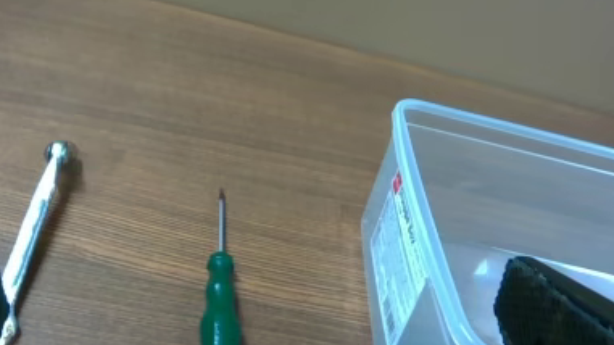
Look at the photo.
When the thin metal shaft at (219, 189) and the screwdriver at (219, 321) are compared, the object farther from the robot's fingertips is the thin metal shaft.
Horizontal move in the image needed to bring the silver wrench at (58, 152) to the thin metal shaft at (219, 189): right.
Vertical direction in the photo, the screwdriver at (219, 321) to the silver wrench at (58, 152): up.
